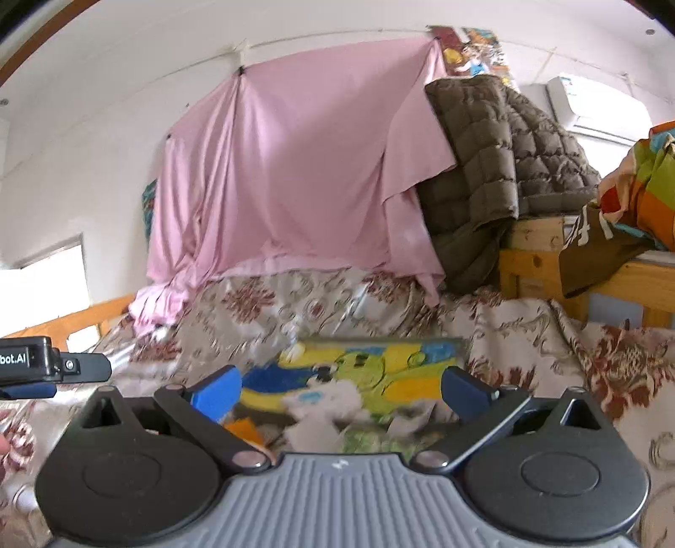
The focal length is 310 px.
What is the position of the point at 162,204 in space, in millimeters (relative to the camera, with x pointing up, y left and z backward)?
(377, 769, -1151)

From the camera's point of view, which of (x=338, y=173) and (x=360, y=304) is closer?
(x=360, y=304)

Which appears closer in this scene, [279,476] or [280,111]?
[279,476]

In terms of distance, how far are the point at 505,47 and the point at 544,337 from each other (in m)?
1.610

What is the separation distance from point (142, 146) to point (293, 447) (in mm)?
1528

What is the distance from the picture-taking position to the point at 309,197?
1.124 meters

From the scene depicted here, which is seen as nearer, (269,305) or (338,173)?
(269,305)

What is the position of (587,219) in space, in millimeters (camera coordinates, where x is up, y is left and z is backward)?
(116, -388, -373)

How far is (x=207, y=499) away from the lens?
42 mm

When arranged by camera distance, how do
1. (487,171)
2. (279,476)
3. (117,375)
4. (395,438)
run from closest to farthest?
(279,476) → (395,438) → (117,375) → (487,171)

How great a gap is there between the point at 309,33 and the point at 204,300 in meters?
1.279

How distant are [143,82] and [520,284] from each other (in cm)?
185.3

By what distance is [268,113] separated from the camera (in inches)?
44.67

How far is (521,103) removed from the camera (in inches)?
29.58

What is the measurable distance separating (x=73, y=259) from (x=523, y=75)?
2604mm

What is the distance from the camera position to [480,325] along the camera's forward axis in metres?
0.484

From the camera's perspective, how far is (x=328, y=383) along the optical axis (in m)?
0.493

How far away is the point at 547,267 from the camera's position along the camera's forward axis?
508mm

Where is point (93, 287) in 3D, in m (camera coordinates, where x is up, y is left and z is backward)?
(0.025, 1.319, -1.277)

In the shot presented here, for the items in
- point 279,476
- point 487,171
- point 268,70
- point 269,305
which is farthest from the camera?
point 268,70

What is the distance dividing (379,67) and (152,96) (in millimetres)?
1118

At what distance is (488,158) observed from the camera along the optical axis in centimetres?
62.8

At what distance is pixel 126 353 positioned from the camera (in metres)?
0.571
